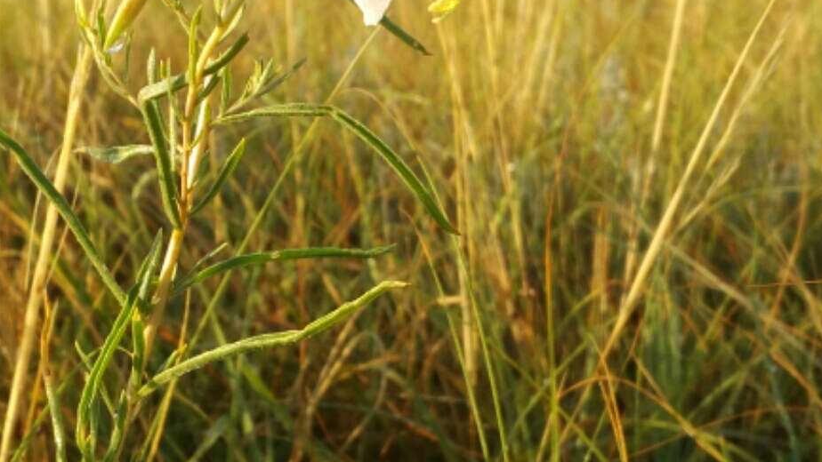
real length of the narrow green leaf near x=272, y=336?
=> 4.5 centimeters.
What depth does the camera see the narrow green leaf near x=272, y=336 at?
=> 30.0 centimeters.
